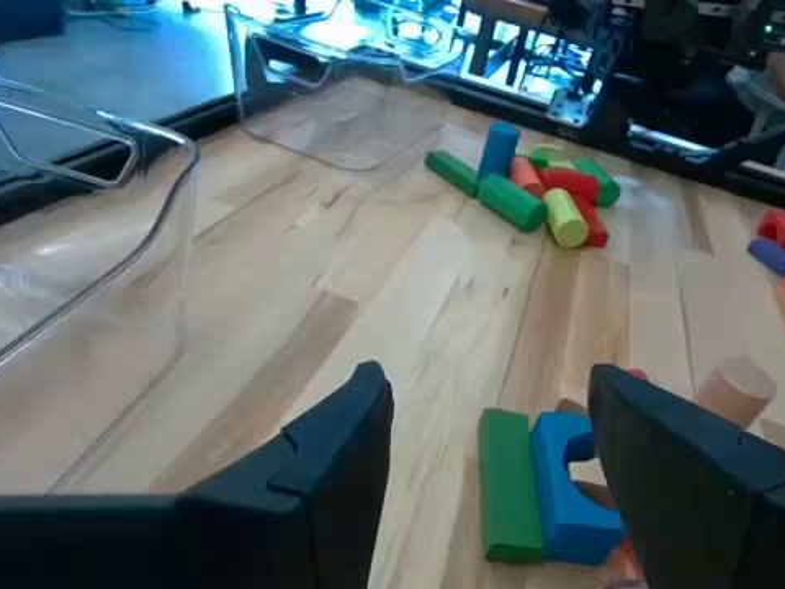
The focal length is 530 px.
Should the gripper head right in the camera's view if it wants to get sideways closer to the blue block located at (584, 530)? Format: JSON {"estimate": "yes"}
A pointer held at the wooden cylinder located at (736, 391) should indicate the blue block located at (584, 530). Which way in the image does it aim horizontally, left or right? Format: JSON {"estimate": "left"}
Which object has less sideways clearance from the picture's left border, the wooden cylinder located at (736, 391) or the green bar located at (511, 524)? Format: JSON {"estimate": "the green bar"}
